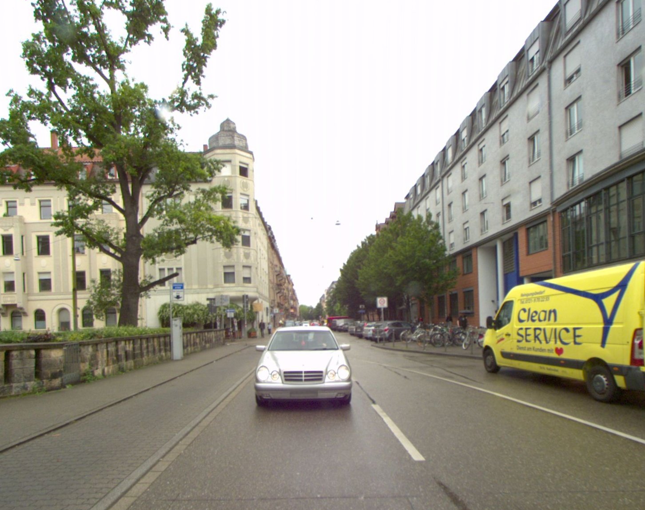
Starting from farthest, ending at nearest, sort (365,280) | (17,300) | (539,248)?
(365,280), (17,300), (539,248)

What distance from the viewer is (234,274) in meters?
40.1

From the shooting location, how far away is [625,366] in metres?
6.52

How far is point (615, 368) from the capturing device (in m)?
6.72

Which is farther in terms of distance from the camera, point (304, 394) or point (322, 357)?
point (322, 357)

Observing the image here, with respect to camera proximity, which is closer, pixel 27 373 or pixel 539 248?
pixel 27 373

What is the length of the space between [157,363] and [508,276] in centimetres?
2553

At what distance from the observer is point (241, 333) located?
39.3m

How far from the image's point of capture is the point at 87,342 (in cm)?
1133

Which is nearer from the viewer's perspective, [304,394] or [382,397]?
[304,394]

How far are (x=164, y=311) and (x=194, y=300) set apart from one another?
3086mm

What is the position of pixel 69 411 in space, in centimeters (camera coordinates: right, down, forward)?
(-480, 294, 717)

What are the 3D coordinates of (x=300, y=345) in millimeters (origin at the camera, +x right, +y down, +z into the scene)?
(-569, 2328, 10095)

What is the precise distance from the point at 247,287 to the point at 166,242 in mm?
16506

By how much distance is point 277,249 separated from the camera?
255 feet

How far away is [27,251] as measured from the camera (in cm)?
4000

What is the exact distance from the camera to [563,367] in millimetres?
8089

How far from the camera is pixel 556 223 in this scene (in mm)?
23732

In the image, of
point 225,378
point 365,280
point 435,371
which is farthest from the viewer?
point 365,280

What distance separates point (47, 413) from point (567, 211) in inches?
938

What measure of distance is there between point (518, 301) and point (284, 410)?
684 centimetres

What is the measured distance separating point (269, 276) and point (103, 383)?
53019 millimetres

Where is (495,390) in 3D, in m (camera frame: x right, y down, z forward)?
(4.03, 3.15, 9.09)
